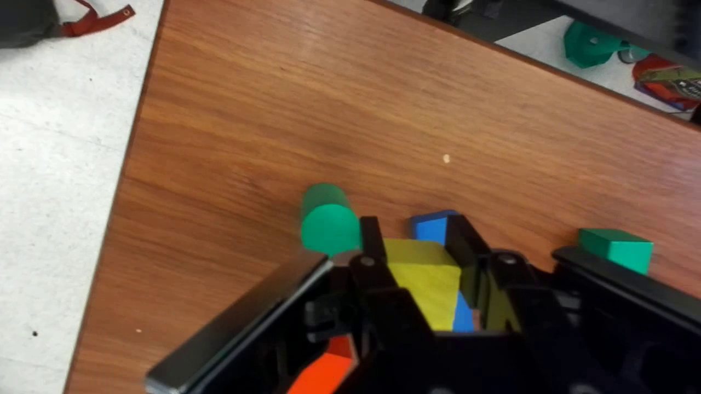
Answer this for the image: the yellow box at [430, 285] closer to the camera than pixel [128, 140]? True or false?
True.
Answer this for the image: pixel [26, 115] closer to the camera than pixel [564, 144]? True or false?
False.
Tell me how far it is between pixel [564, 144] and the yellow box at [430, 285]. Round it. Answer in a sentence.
From pixel [564, 144] to the yellow box at [430, 285] it is 0.21 m.
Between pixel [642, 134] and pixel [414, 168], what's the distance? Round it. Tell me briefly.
Straight-line distance, pixel [642, 134] to pixel [414, 168]: 0.16 m.
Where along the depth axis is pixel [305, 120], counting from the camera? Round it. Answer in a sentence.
The photo places pixel [305, 120] at a depth of 0.25 m.
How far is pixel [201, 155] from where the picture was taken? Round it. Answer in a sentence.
The distance from the camera to pixel [201, 155] is 0.25 m.
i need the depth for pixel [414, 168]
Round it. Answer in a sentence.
Measured from the camera, pixel [414, 168] is 0.26 m away.
